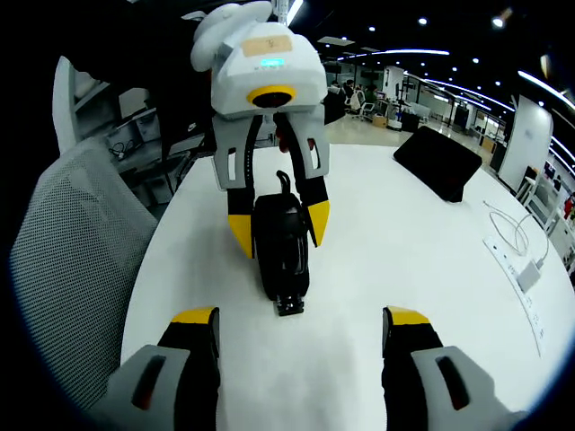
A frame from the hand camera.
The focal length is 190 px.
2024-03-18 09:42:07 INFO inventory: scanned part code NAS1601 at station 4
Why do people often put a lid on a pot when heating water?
A lid traps heat, so the water boils sooner.
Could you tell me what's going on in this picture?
A white and black robotic gripper with yellow tips holds a black object over a white table in a large office-like space, with another gripper's fingers at the bottom edge.
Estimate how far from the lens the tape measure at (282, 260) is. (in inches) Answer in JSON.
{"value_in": 5.9}
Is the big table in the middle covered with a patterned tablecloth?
No, the tabletop is plain white.
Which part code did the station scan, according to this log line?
NAS1601
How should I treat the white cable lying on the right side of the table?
Coil it loosely, without sharp bends.
